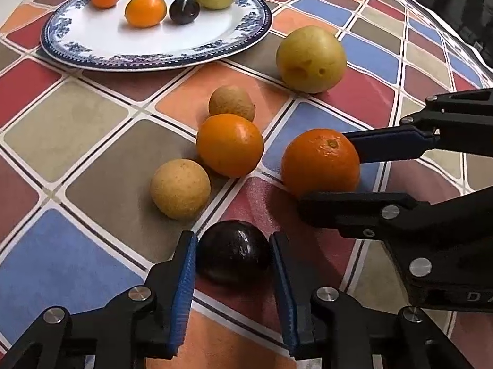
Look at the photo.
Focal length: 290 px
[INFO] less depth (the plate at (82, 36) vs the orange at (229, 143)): orange
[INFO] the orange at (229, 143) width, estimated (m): 0.03
